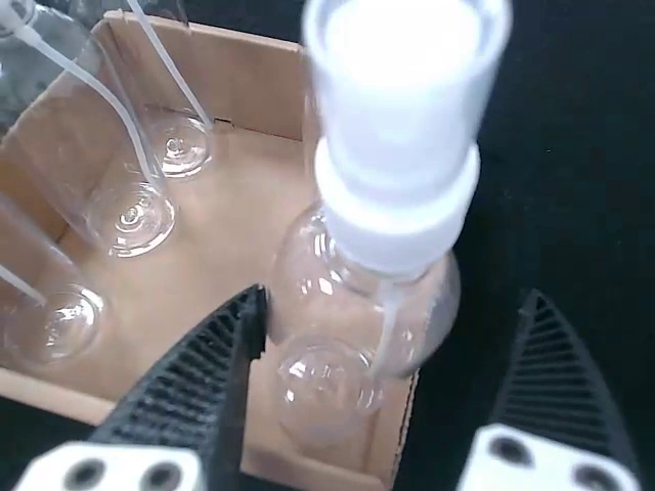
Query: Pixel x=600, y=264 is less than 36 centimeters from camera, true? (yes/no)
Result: Yes
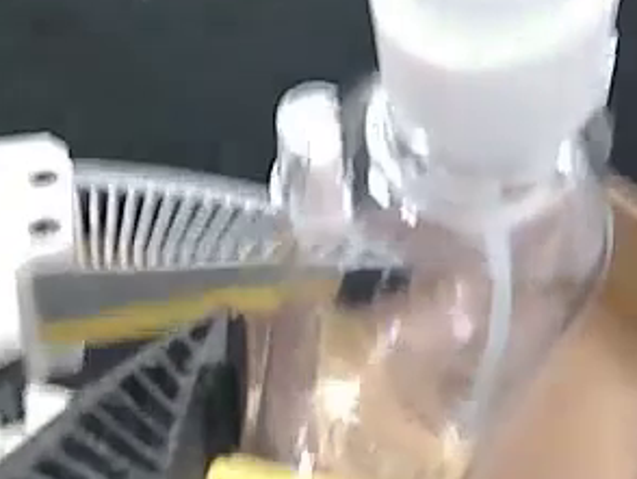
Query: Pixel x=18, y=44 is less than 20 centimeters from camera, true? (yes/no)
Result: No
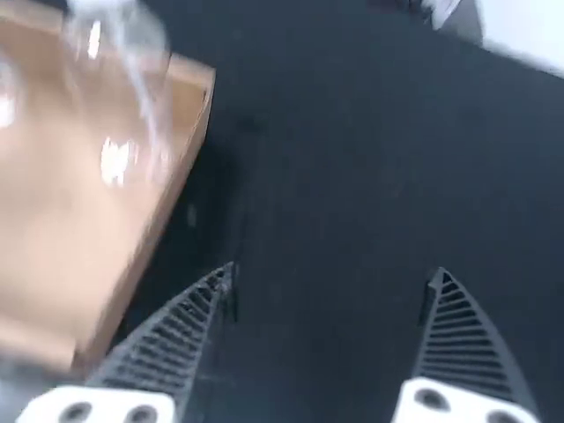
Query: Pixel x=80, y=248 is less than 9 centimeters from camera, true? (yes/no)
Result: No
